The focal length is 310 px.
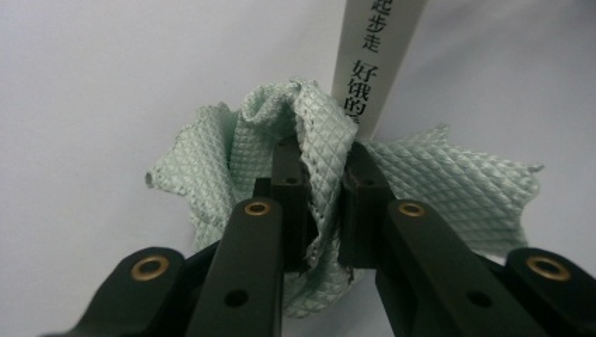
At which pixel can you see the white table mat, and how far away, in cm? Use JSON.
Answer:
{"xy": [106, 84], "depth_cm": 17.2}

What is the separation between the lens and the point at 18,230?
131 mm

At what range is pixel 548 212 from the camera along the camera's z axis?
133 millimetres

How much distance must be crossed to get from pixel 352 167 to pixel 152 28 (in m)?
0.176

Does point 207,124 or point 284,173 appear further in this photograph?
point 207,124

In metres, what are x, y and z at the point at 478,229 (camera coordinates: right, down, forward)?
(0.058, 0.020, 0.098)

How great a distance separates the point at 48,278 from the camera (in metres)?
0.122

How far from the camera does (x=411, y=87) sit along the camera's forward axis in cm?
16.8

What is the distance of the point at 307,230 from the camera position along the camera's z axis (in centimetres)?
8.8

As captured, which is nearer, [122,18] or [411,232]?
[411,232]

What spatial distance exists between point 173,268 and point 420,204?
2.39 inches

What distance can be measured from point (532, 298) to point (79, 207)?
163mm

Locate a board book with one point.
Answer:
(377,63)

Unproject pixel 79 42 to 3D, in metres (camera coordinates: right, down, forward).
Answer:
(-0.137, -0.079, 0.189)

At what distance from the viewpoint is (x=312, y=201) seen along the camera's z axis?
8.9 cm

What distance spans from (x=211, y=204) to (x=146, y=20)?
0.163m

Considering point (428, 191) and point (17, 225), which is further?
point (17, 225)

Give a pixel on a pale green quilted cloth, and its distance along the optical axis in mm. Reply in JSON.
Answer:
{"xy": [450, 190], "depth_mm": 102}

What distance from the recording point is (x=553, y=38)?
0.613 ft

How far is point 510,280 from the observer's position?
61 millimetres
